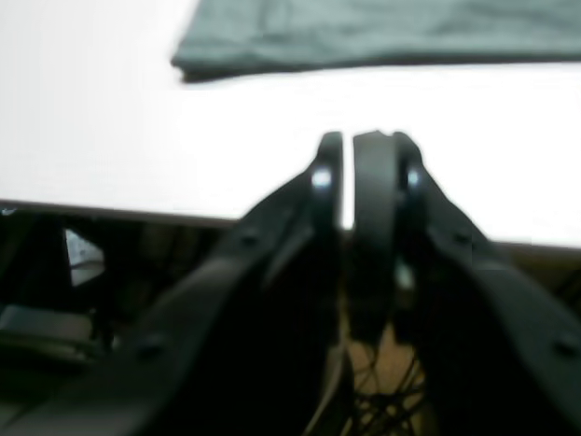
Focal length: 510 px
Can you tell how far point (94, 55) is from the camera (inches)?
Around 10.1 inches.
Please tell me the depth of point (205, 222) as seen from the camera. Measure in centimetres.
Around 18.6 centimetres.
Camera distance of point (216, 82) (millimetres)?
Around 221 millimetres.
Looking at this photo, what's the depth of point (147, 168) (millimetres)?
Around 206 millimetres.
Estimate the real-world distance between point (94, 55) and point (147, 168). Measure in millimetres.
Around 87 millimetres.
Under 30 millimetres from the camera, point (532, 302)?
No.
